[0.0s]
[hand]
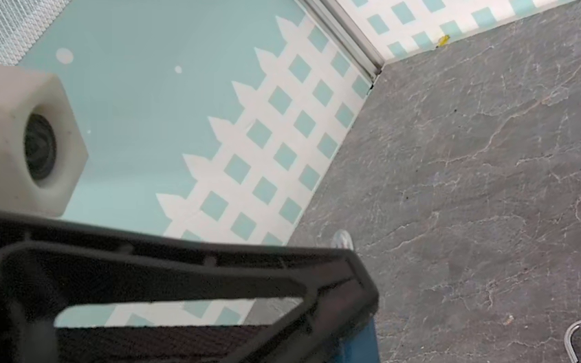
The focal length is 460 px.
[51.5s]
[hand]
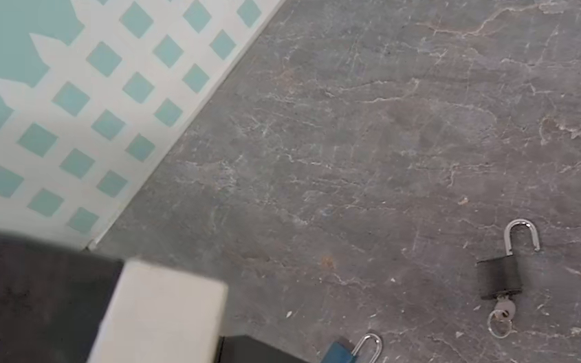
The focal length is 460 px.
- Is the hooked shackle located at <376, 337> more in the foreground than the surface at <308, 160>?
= Yes.
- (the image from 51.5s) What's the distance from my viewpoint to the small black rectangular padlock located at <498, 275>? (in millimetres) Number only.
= 328
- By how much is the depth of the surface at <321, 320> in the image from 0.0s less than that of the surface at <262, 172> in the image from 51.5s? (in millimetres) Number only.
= 459
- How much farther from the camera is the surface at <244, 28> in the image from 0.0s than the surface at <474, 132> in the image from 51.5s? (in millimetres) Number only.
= 317
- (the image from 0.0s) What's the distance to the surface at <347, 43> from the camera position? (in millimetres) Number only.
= 788
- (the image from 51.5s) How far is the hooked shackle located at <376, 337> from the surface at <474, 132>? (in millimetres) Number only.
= 200
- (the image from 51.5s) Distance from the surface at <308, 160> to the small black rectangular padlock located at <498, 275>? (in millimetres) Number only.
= 250
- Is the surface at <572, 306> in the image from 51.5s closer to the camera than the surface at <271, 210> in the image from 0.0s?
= Yes.
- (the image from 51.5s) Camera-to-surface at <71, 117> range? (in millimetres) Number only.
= 675
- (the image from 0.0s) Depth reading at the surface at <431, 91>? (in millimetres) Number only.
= 578
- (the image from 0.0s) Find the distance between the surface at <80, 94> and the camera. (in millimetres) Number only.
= 640
